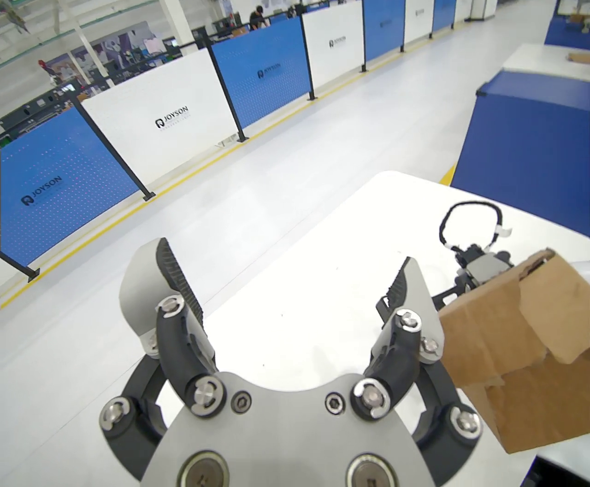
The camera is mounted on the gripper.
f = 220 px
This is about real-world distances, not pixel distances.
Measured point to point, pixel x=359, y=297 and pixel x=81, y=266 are 2.65 m apart.
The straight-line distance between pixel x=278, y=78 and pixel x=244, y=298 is 3.42 m.
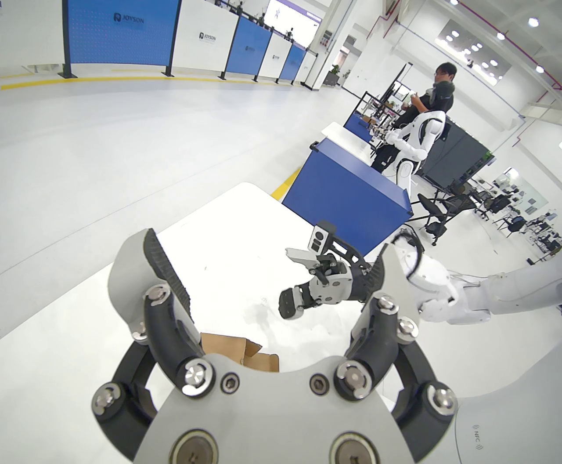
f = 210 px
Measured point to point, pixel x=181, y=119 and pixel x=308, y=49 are 5.57 m apart.
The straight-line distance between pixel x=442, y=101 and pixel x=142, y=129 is 2.82 m.
